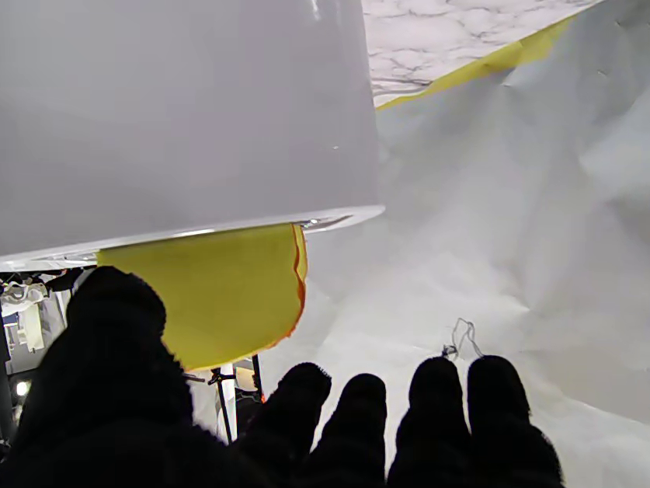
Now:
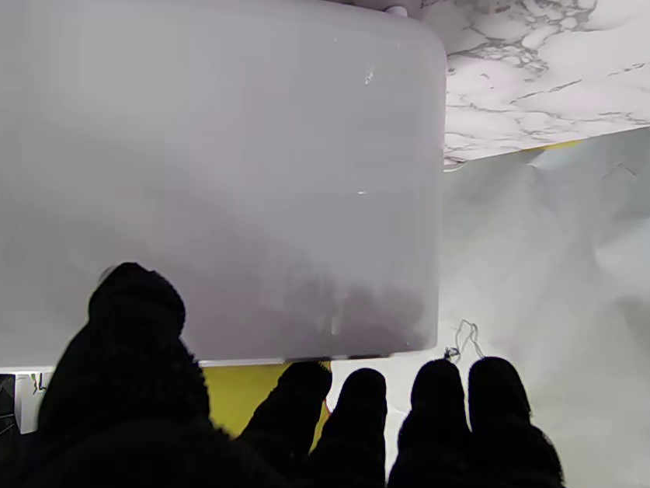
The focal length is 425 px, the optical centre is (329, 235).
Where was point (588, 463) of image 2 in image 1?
[598, 359]
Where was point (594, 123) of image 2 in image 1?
[535, 12]
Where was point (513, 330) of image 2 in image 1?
[510, 252]
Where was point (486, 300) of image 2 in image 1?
[482, 225]
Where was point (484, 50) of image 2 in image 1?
out of view
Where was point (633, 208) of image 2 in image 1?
[609, 108]
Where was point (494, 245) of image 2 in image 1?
[481, 171]
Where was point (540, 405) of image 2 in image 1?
[547, 315]
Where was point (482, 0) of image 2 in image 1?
out of view
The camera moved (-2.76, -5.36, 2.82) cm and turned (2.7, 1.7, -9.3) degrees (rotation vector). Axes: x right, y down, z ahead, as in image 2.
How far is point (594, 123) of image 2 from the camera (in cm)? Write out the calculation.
In image 1: (535, 12)
Lens distortion: small
Without the rotation = (535, 12) rotated by (-2.7, -1.7, 9.3) degrees = (546, 73)
Parallax in y = 73 − 123 = -50 px
Pixels from centre = 73 − 235 = -162 px
Depth = (focal length × move down − pixels from centre × move ahead) ÷ parallax = (425 × (-5.36) − (-162) × 2.82) ÷ (-50) = (-2278 − (-456.84)) ÷ (-50) = -1821.16 ÷ (-50) = 36.4 cm
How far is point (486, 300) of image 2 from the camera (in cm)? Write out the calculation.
In image 1: (482, 225)
Lens distortion: small
Without the rotation = (482, 225) rotated by (-2.7, -1.7, 9.3) degrees = (466, 269)
Parallax in y = 269 − 300 = -31 px
Pixels from centre = 269 − 235 = 34 px
Depth = (focal length × move down − pixels from centre × move ahead) ÷ parallax = (425 × (-5.36) − 34 × 2.82) ÷ (-31) = (-2278 − 95.88) ÷ (-31) = -2373.88 ÷ (-31) = 76.6 cm
